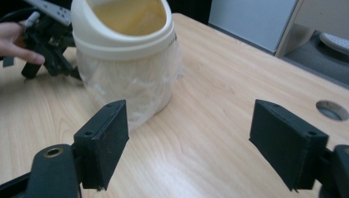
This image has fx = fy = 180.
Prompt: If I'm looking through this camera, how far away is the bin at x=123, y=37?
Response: Roughly 0.198 m from the viewpoint.

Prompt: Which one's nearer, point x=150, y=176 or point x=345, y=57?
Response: Point x=150, y=176 is closest.

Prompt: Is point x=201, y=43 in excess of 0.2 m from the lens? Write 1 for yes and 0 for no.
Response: 1

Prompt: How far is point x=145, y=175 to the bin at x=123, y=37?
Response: Close to 0.173 m.

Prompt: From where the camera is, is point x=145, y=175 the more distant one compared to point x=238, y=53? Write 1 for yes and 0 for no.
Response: 0

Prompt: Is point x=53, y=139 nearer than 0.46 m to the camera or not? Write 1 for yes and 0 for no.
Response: 1

